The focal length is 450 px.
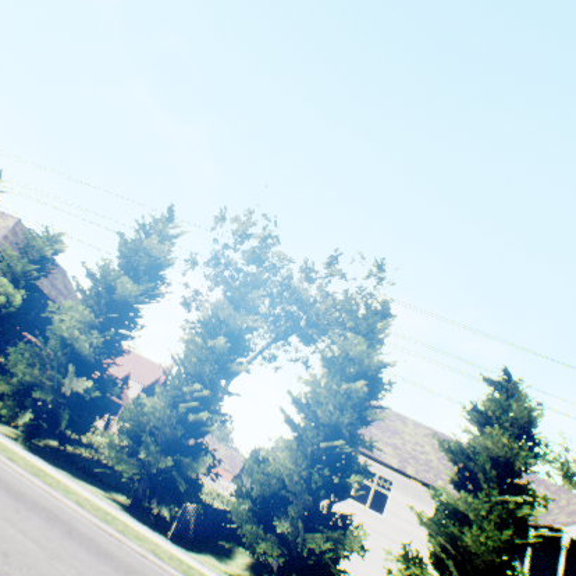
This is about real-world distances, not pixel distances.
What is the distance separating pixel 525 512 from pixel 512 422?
2943 millimetres

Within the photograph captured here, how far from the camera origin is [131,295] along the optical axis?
1934 centimetres

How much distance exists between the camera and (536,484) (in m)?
30.1

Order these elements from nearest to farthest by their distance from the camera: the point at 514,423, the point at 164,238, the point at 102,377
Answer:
the point at 514,423 → the point at 102,377 → the point at 164,238

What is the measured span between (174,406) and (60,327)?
583cm

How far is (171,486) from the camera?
16.8 metres

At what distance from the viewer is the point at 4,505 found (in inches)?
352

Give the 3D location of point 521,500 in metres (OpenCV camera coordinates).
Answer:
(7.59, 7.01, 16.22)

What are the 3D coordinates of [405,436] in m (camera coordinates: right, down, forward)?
(7.27, 9.40, 30.02)

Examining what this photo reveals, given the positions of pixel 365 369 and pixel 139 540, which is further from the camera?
pixel 365 369

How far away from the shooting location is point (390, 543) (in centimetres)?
2483

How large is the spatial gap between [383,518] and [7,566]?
22531mm

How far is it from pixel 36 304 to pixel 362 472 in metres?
33.5

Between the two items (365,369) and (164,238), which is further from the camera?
(164,238)

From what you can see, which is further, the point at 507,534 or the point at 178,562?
the point at 507,534

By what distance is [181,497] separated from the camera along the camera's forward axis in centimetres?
1681

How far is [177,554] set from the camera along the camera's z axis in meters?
13.6

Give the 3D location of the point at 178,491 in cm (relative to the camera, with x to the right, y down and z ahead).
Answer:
(-419, 766, 1680)

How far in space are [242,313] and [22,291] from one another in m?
10.7

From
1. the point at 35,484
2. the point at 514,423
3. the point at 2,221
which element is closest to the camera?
the point at 35,484

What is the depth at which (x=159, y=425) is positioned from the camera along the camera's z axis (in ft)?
54.9

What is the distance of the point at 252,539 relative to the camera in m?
15.1

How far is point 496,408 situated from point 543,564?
12733mm
